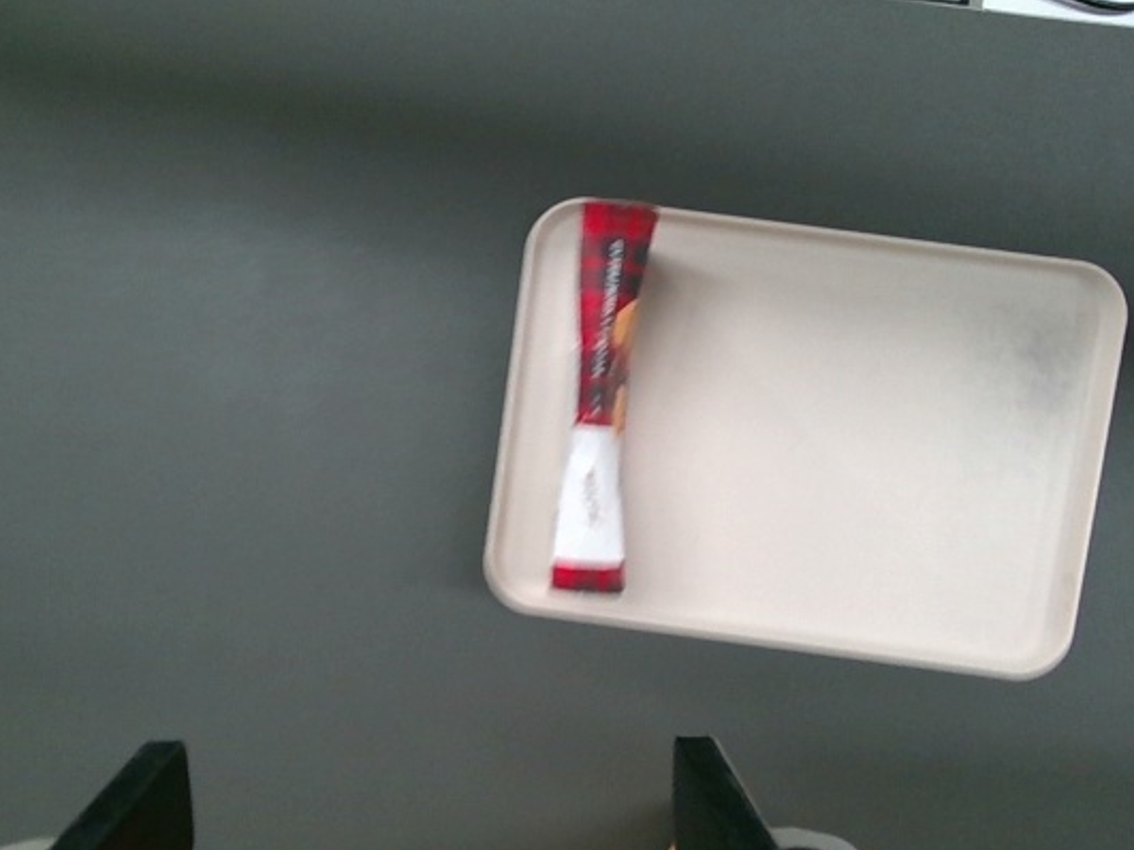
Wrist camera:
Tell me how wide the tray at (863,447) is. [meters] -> Around 0.268 meters across.
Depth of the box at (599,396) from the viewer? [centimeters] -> The depth is 43.6 centimeters.
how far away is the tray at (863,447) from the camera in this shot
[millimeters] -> 528 millimeters from the camera.
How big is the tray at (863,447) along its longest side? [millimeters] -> Best guess, 381 millimeters.
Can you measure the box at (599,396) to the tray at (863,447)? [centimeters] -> Straight line: 20.5 centimeters.
